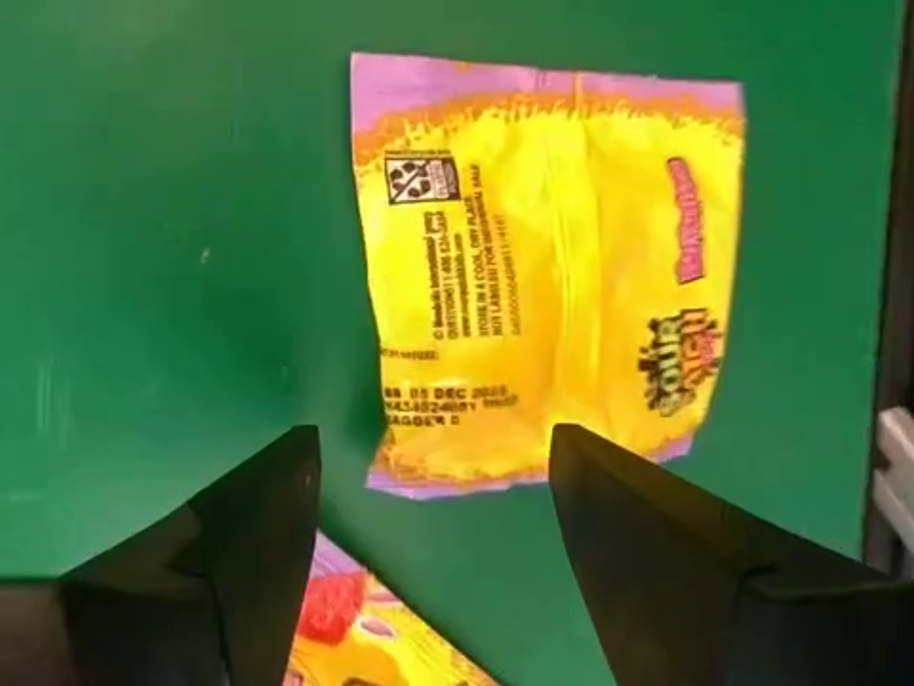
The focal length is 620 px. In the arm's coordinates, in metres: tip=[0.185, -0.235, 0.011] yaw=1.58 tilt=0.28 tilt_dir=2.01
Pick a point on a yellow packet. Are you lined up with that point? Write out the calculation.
Yellow packet: at (545, 277)
Spot straight below the gripper: (427, 437)
Error right in the image ≈ 0.022 m
Error up in the image ≈ 0.030 m
Image right, in the arm's axes = (cos(yaw), sin(yaw)) = (cos(1.58), sin(1.58)) = (-0.009, 1.000)
Image up, in the arm's axes = (-sin(yaw), cos(yaw)) = (-1.000, -0.009)
Move = error right × image right + error up × image up = 0.022 × (-0.009, 1.000) + 0.030 × (-1.000, -0.009) = (-0.030, 0.022) m
Target = tip + move = (0.185, -0.235) + (-0.030, 0.022) = (0.155, -0.213) m
Length of the move = √((-0.030)² + 0.022²) = 0.037 m
Lined up (within 0.02 m)? 0.037 ≥ 0.02, so no
